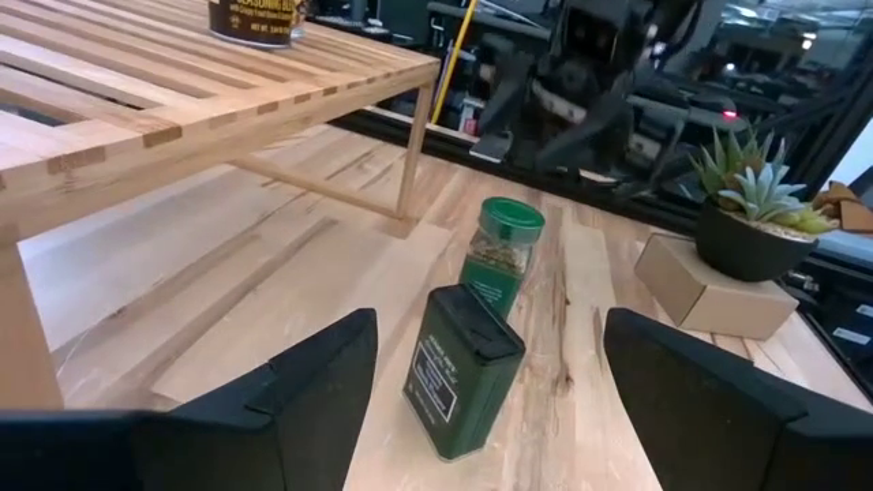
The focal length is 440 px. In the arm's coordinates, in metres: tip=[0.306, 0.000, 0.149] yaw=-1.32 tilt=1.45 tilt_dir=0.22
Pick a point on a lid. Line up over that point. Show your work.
Lid: pixel (510, 218)
Going straight down, the gripper lands: below the picture
Gap right in the picture: about 0.048 m
Gap up in the picture: about 0.186 m
Picture right, in the arm's axes = (cos(yaw), sin(yaw)) = (cos(-1.32), sin(-1.32)) = (0.248, -0.969)
Picture up, in the arm's axes = (-sin(yaw), cos(yaw)) = (0.969, 0.248)
Move = gap right * picture right + gap up * picture up = 0.048 * (0.248, -0.969) + 0.186 * (0.969, 0.248) = (0.192, 0.000) m
Goal = tip + move = (0.306, 0.000) + (0.192, 0.000) = (0.498, 0.000) m
Distance to move = sqrt(0.192^2 + 0.000^2) = 0.192 m
Already lined up (within 0.02 m)? 0.192 >= 0.02, so no
